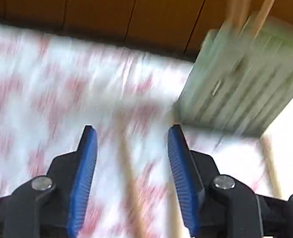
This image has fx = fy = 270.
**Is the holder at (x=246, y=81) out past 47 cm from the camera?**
No

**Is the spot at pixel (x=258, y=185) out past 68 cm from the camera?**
No

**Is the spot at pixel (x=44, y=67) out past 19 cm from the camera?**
Yes

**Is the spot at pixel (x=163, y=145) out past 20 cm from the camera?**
Yes

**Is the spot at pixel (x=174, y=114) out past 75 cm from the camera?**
No

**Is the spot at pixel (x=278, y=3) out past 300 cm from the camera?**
No

